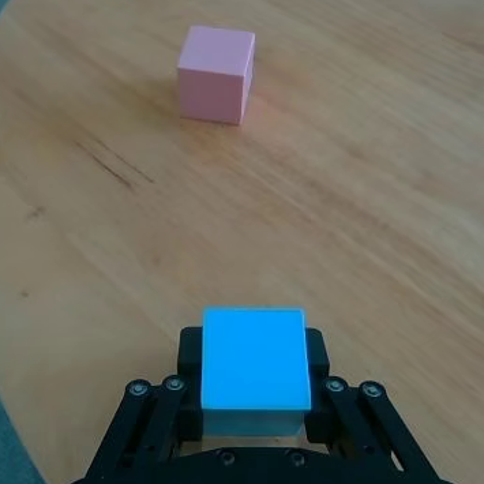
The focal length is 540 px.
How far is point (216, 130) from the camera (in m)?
0.249
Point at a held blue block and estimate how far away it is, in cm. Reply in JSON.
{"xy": [254, 359], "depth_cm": 14.3}
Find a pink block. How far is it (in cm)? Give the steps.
Pixel: (217, 74)
Opposite edges: (207, 120), (221, 28)
Size in pixels = sqrt((221 - 207)^2 + (120 - 28)^2) = 93 px
Physical size ≈ 4.2 cm
Depth = focal length * physical size / size in pixels = 540 * 4.2 / 93 = 24.4 cm
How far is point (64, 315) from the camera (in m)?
0.193
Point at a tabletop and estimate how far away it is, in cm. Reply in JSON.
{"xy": [442, 152], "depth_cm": 24.4}
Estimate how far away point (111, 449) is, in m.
0.122
